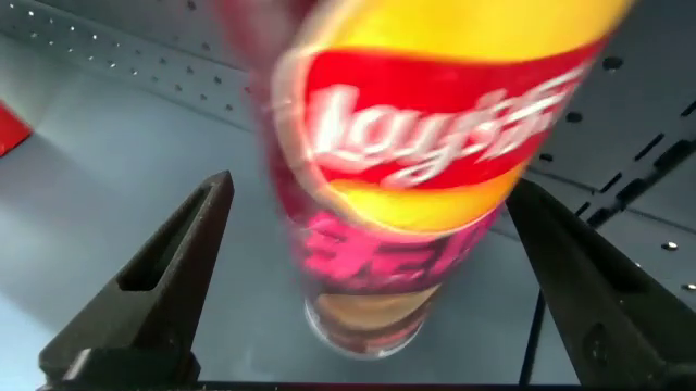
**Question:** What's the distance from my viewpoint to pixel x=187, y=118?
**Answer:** About 30.1 cm

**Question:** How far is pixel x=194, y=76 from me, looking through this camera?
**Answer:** About 26.6 cm

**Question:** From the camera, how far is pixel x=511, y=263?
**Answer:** About 21.3 cm

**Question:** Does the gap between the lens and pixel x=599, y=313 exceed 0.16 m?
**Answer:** Nope

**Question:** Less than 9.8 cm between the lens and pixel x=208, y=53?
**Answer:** Nope

